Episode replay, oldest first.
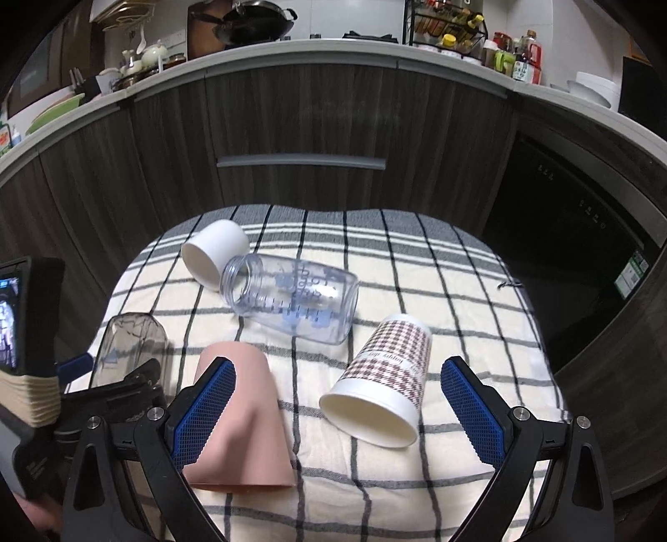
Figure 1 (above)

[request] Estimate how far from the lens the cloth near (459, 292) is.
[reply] 0.295 meters from the camera.
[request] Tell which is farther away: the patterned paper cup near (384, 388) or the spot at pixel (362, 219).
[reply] The spot at pixel (362, 219) is more distant.
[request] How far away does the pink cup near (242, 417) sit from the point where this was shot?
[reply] The depth is 0.131 meters.
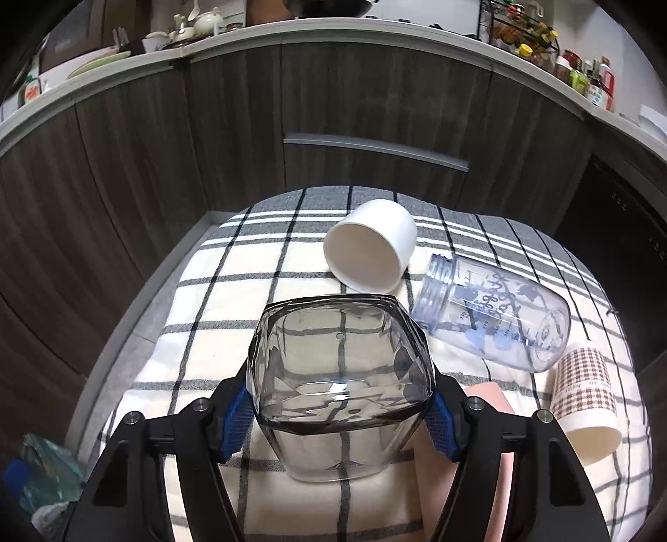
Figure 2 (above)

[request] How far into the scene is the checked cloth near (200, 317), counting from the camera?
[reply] 0.195 meters from the camera.
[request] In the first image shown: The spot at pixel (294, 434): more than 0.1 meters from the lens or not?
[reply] yep
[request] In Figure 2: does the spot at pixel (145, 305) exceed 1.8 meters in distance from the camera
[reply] nope
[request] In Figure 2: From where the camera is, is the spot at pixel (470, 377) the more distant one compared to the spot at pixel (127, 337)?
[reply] nope
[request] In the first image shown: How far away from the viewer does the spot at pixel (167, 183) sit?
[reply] I'd say 0.822 meters.
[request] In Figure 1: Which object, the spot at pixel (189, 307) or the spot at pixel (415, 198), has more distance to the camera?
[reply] It would be the spot at pixel (415, 198).
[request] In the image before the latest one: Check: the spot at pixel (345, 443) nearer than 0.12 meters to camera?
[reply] nope
